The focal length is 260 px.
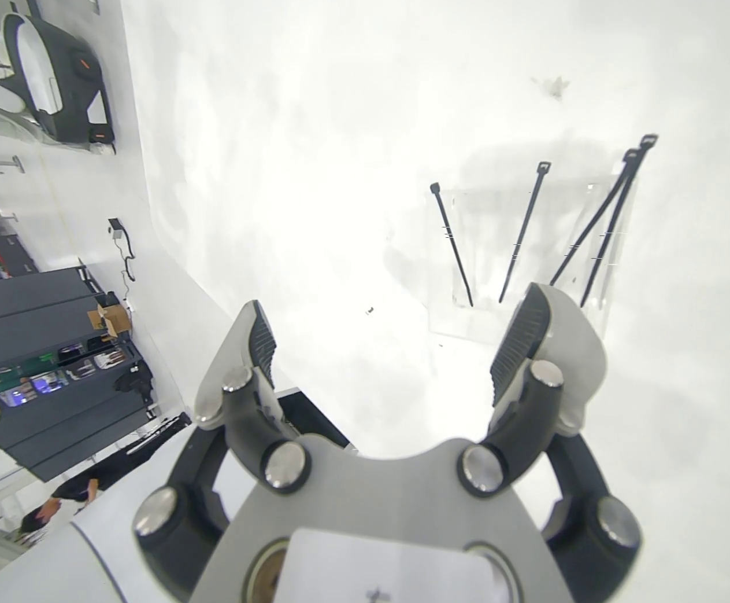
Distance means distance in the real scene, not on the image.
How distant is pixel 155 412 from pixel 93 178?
133.12 inches

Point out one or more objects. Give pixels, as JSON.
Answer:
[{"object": "clear holder", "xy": [457, 323]}]

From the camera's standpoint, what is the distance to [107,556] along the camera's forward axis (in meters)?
0.290

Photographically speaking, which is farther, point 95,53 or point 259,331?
point 95,53

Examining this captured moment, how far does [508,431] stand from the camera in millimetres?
63

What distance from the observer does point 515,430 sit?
0.063m

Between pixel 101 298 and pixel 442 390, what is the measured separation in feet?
16.445

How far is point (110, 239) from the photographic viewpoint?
310.2cm

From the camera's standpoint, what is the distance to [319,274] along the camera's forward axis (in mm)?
283

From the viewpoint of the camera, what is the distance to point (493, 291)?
17.7 cm

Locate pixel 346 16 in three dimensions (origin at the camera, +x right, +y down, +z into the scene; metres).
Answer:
(-0.013, -0.201, 0.169)

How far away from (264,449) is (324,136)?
0.232 metres

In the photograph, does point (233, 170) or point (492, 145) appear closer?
point (492, 145)

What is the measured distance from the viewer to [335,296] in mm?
280

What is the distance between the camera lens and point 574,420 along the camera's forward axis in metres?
0.069

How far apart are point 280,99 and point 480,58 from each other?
7.01 inches

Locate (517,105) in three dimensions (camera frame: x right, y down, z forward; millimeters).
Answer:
(86, -112, 131)

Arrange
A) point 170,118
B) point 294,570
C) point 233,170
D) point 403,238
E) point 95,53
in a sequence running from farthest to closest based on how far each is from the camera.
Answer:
point 95,53
point 170,118
point 233,170
point 403,238
point 294,570
